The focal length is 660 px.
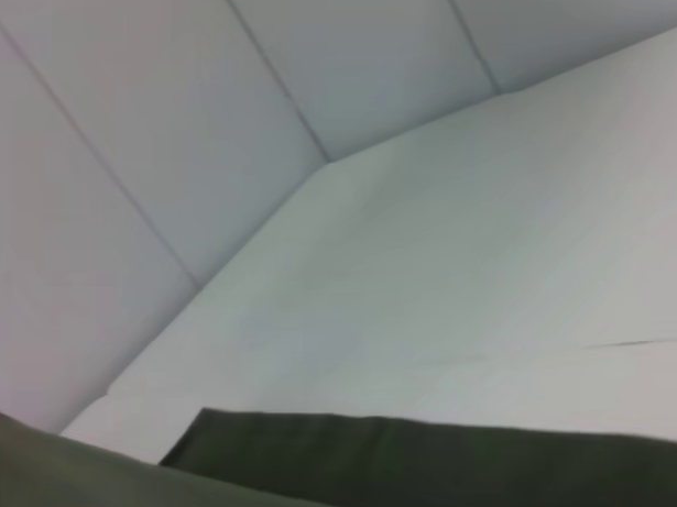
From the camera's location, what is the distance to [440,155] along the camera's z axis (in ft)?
3.055

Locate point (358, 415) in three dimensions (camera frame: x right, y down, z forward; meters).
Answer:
(0.015, 0.123, 0.505)

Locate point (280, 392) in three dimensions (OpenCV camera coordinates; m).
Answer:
(-0.053, 0.127, 0.610)

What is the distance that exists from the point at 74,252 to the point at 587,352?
2.397ft

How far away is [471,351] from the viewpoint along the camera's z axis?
0.493 m

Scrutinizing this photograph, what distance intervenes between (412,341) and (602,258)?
16.1cm

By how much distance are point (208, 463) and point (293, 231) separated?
1.689 ft

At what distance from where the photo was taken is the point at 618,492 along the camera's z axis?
1.059 ft

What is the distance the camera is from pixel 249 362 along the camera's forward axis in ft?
2.337

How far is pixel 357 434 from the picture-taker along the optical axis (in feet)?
1.586

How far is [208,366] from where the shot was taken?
76.5 cm

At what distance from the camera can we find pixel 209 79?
1.131m

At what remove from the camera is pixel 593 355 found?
1.365 feet

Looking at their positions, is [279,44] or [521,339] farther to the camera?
[279,44]

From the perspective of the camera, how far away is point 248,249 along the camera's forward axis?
1097 millimetres

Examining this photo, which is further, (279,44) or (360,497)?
(279,44)

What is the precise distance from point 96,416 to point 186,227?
1.106 ft

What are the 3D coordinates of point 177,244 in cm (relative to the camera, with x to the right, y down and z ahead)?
(-25.2, -1.4, 104.9)

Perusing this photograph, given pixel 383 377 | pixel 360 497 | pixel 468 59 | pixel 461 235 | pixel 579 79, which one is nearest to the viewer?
pixel 360 497

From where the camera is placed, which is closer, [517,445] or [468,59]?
[517,445]

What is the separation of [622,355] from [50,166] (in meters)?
0.788

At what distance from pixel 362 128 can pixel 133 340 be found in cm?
53.9

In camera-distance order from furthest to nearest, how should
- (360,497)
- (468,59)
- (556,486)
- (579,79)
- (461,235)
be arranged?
(468,59) > (579,79) > (461,235) > (360,497) > (556,486)
